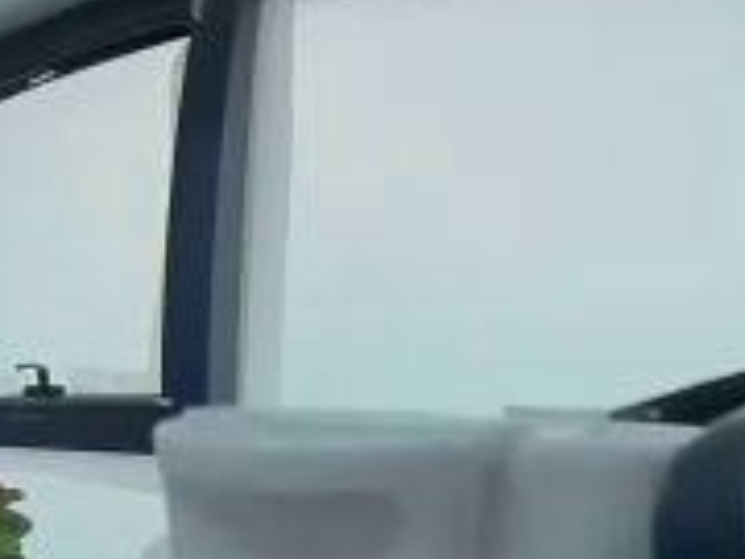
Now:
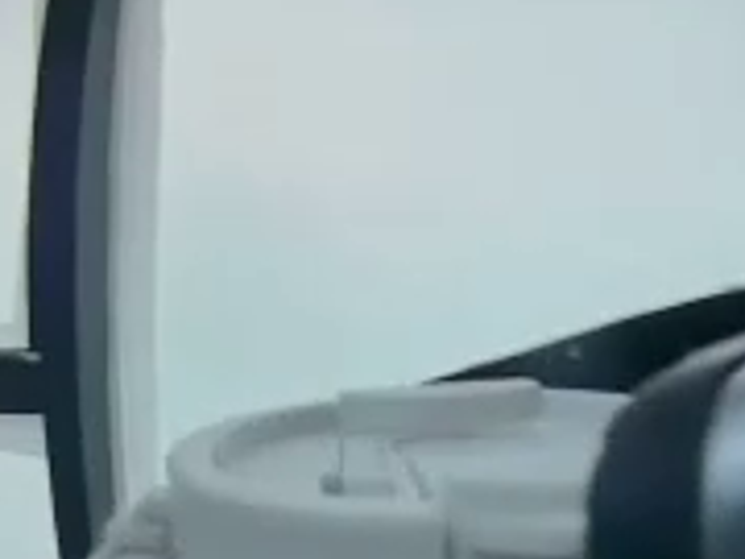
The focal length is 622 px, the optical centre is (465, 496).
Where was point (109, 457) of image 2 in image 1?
hidden
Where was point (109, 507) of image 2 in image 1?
hidden
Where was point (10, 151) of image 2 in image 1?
[148, 212]
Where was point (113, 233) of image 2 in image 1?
[244, 291]
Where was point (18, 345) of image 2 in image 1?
[151, 392]
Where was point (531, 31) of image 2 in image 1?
[637, 100]
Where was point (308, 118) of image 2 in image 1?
[427, 186]
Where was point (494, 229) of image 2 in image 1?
[605, 291]
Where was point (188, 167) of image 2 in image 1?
[315, 231]
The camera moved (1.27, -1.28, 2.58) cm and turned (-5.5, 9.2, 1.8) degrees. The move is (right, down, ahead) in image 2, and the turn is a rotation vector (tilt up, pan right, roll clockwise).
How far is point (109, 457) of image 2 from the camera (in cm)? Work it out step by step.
Same point in image 1: hidden, so can't triangulate
Depth by eye ≈ 96.3 cm
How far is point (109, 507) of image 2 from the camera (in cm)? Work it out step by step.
Same point in image 1: hidden, so can't triangulate
Depth by eye ≈ 96.9 cm
